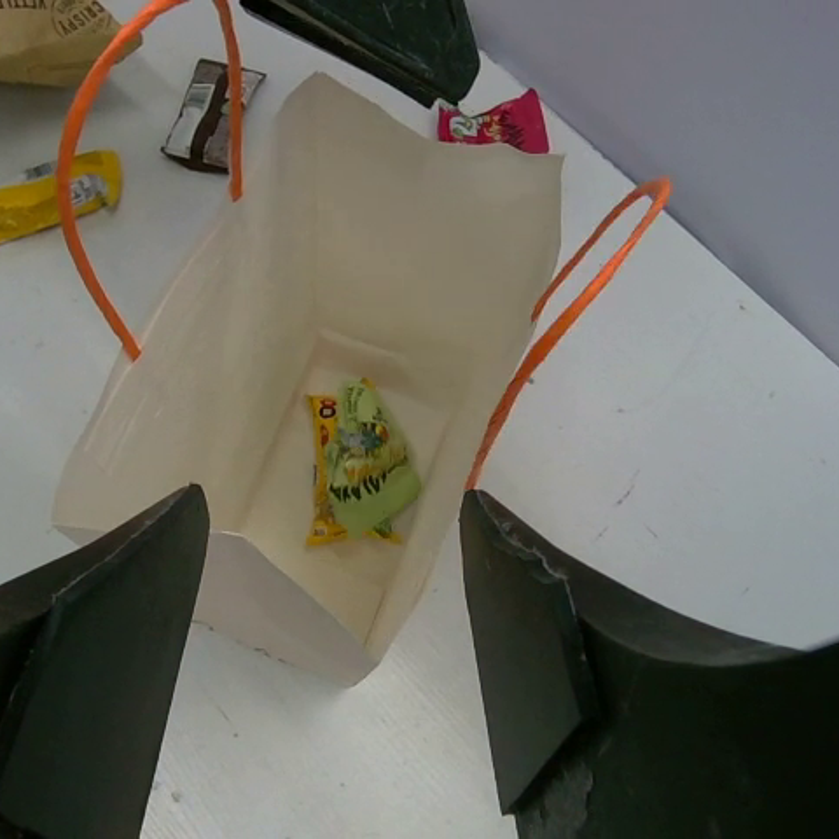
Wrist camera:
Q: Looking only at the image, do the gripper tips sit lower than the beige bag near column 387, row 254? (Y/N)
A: Y.
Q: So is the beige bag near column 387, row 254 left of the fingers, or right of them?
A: Right.
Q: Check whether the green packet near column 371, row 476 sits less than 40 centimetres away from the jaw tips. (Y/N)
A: Y.
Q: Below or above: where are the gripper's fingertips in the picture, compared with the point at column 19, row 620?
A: Above.
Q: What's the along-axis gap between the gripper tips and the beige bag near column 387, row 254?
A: Around 8.6 inches.
